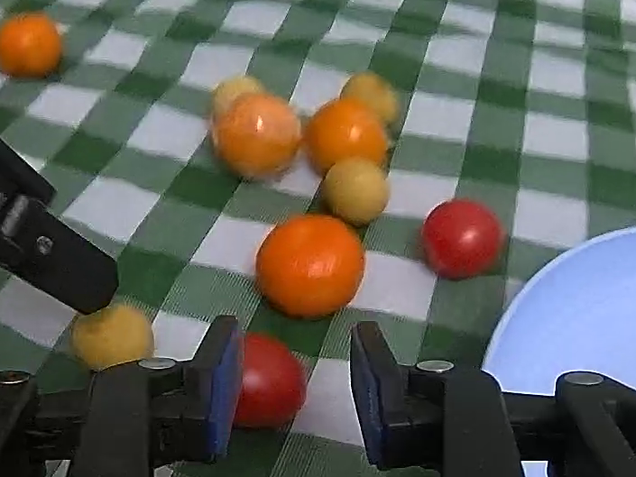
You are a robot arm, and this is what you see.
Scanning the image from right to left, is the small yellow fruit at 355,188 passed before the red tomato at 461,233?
no

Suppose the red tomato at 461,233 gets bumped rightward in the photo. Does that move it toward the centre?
no

